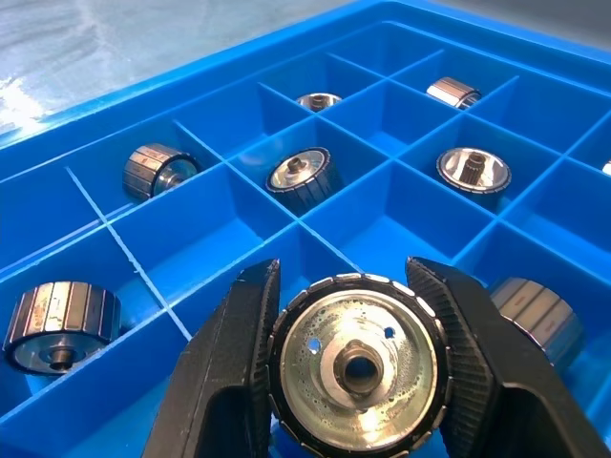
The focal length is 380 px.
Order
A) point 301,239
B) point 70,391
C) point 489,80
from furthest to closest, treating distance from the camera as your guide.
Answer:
1. point 489,80
2. point 301,239
3. point 70,391

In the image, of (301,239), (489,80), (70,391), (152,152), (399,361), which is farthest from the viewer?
(489,80)

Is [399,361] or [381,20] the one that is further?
[381,20]

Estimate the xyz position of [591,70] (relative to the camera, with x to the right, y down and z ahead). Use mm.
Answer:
(145, -80, 187)

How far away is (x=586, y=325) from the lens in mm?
129

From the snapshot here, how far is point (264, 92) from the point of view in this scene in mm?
217

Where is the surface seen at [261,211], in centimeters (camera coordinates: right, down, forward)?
(-1.8, -0.8, 16.6)

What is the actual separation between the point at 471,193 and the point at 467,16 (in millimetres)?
129

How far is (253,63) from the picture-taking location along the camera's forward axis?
0.685 ft

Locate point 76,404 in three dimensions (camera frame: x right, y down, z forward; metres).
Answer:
(-0.069, 0.054, 0.115)

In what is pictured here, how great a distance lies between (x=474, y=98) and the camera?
0.678ft

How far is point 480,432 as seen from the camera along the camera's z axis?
0.202 feet

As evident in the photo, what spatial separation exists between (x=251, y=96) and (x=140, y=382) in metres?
0.159

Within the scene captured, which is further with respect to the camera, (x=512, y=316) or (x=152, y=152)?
(x=152, y=152)

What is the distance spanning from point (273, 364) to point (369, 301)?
0.023 m

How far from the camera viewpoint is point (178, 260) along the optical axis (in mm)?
175

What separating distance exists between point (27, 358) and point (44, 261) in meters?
0.033

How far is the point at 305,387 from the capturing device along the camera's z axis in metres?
0.073

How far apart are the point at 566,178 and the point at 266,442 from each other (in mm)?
168

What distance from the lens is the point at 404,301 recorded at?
78mm

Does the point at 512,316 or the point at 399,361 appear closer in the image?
the point at 399,361

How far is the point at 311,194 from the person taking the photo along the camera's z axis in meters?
0.169
